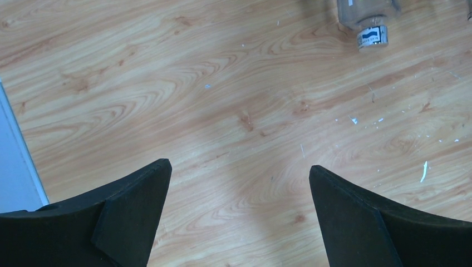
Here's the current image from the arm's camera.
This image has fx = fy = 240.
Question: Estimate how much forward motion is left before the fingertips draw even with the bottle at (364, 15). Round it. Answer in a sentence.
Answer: Projected onto the approach axis, the distance from the fingertips to the bottle at (364, 15) comes to 8 inches.

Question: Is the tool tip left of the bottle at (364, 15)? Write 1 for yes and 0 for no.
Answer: 1

